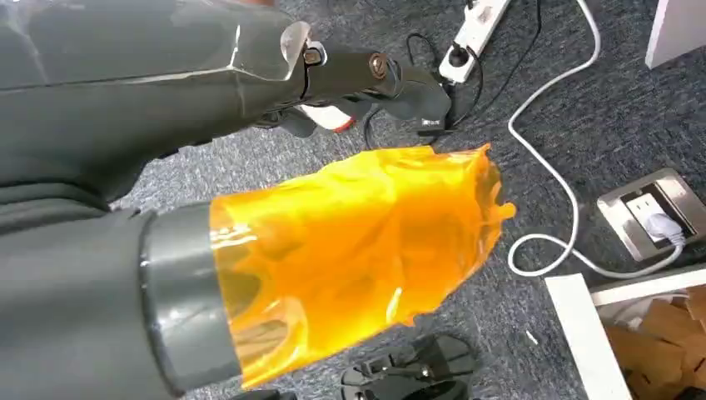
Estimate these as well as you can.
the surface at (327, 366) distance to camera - 0.625 m.
